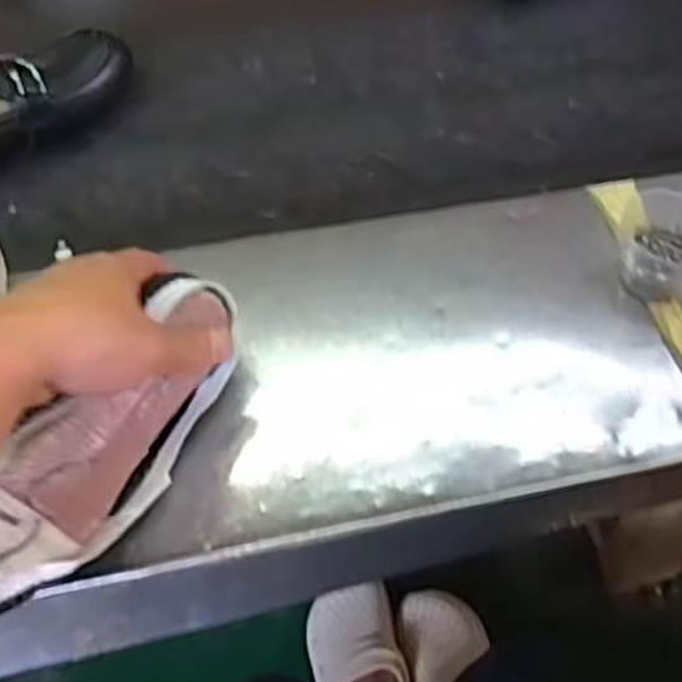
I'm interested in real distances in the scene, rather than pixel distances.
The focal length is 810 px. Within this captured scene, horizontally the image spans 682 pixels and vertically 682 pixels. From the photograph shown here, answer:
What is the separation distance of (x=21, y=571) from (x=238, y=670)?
0.712 metres

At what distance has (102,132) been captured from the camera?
2.322 feet

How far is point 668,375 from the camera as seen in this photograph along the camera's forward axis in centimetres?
48.2

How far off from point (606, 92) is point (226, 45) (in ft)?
1.162

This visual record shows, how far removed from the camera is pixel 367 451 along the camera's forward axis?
0.477 meters

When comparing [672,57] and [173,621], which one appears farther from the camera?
[672,57]

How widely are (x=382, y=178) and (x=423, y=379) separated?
0.725ft

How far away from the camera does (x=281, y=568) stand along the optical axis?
466 mm

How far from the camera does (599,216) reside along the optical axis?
1.853ft

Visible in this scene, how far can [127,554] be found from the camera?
45.1 centimetres

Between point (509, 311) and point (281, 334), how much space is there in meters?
0.148

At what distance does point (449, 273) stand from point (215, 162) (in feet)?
0.802

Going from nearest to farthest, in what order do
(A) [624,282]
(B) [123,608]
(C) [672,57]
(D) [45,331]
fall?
(D) [45,331], (B) [123,608], (A) [624,282], (C) [672,57]

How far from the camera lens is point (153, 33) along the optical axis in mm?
785

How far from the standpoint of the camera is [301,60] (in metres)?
0.750

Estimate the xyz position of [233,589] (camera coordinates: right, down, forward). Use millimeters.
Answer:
(-58, 136, 462)

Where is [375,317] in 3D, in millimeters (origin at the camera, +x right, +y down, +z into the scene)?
(23, -15, 524)

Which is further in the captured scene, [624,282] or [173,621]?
[624,282]

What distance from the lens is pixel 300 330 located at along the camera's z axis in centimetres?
52.5

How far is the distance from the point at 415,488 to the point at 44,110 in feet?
1.446

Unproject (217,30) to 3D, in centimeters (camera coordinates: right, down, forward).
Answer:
(-11.8, -29.9, 78.1)

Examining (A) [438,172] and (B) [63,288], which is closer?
(B) [63,288]

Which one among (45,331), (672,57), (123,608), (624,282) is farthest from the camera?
(672,57)
